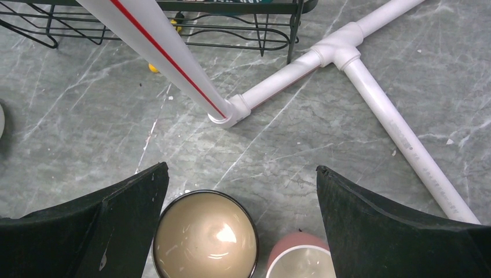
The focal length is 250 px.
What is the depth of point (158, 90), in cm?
38.5
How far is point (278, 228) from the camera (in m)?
0.340
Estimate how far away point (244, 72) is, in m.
0.376
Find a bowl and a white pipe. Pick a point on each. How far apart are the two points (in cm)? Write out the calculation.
Bowl: at (205, 245), depth ~ 33.5 cm
White pipe: at (447, 197), depth ~ 30.4 cm
Offset across the image ~ 31.0 cm
Depth offset = 33.5 - 30.4 = 3.1 cm
Straight-line distance = sqrt(offset across the image**2 + depth offset**2) = sqrt(31.0**2 + 3.1**2) = 31.2 cm
